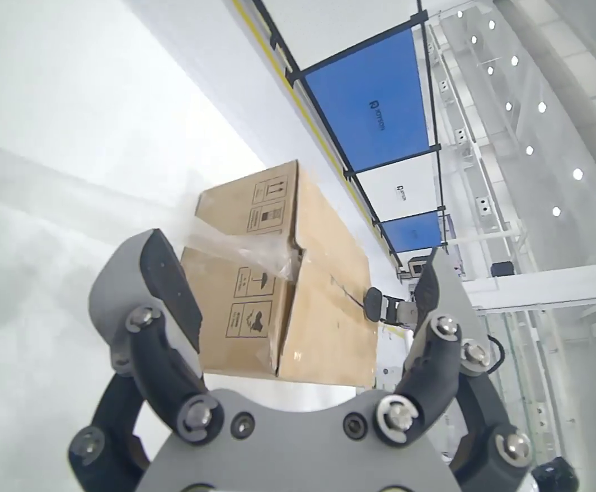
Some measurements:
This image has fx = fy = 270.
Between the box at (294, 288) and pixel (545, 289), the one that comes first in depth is the box at (294, 288).
